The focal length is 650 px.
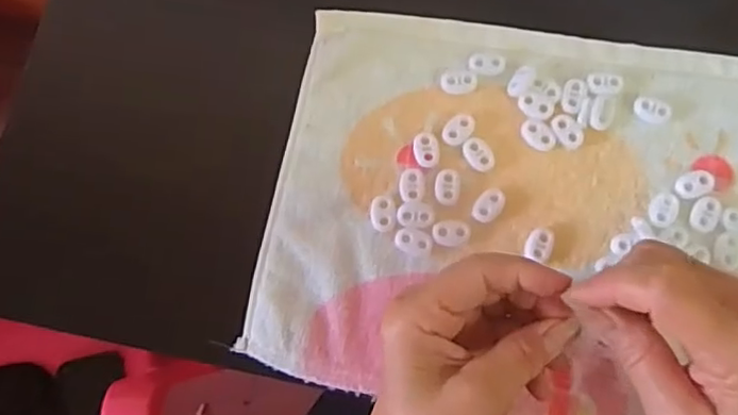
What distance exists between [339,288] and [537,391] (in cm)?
12.7

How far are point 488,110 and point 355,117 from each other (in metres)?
0.08

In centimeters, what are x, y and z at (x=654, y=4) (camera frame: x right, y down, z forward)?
(21.2, -15.0, 48.3)

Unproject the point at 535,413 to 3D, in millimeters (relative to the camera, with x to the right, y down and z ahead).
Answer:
(93, 115, 366)

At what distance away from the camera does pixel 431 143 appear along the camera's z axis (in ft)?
1.30

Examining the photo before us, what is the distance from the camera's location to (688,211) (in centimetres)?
38.0

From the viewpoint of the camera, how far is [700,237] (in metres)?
0.38

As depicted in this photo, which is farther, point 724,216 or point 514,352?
point 724,216

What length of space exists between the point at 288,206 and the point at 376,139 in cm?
6.8

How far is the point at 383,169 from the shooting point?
1.312 ft

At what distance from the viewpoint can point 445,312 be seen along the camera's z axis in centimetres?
28.7

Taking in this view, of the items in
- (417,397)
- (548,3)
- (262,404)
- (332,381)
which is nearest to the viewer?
(417,397)

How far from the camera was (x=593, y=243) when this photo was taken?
382mm

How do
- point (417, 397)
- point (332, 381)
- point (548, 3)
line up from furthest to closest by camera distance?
point (548, 3)
point (332, 381)
point (417, 397)

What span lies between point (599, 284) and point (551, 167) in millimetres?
129

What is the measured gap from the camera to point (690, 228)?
0.38m

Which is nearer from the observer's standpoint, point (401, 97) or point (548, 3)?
point (401, 97)

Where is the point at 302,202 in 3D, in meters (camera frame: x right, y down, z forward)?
(-0.040, -0.003, 0.395)

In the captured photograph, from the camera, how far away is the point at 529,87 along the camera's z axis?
15.76 inches

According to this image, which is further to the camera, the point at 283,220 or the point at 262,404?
the point at 262,404

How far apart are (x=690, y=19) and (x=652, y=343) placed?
0.30 metres

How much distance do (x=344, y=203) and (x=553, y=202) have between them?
0.412 feet

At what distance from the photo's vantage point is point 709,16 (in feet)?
1.55
